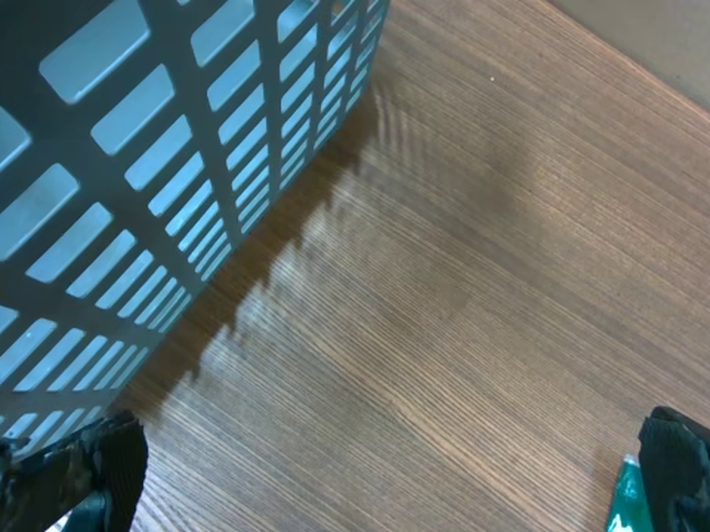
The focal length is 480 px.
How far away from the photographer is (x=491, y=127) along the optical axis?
0.39 m

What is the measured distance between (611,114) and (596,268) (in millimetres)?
149

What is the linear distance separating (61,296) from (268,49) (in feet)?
0.35

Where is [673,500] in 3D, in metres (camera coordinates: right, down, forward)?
(0.054, 0.040, 0.076)

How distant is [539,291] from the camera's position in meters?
0.35

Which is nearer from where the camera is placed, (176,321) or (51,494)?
(51,494)

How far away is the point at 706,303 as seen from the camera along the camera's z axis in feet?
1.16

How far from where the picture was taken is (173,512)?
0.29 meters

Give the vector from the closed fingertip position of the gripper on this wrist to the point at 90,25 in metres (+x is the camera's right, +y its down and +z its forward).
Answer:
(-0.062, -0.083, 0.008)

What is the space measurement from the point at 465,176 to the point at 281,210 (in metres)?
0.15

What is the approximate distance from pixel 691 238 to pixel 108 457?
43.1cm

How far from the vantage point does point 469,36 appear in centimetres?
42.4

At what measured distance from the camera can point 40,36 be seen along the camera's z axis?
0.10 metres

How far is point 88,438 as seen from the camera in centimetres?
8.3

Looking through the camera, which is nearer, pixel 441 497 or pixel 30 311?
pixel 30 311

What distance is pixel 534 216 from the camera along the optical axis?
1.212ft

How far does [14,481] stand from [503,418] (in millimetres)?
299

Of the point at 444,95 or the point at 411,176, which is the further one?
the point at 444,95

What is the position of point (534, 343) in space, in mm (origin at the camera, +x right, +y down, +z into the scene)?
(130, 56, 337)

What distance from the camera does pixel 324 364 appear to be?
326 mm

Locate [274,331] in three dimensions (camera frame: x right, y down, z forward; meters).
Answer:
(-0.054, 0.045, 0.332)

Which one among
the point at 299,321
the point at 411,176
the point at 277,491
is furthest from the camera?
the point at 411,176

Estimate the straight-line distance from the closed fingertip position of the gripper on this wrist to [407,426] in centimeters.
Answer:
23.3

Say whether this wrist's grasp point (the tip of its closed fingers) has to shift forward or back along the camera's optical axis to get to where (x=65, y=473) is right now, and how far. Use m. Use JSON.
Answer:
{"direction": "back", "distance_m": 0.019}

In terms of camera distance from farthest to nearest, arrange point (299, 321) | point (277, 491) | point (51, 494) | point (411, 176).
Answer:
point (411, 176) > point (299, 321) > point (277, 491) > point (51, 494)

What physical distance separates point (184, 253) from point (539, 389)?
0.25 meters

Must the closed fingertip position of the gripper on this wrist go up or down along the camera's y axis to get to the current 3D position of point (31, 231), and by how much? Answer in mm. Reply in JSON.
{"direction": "up", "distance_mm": 43}
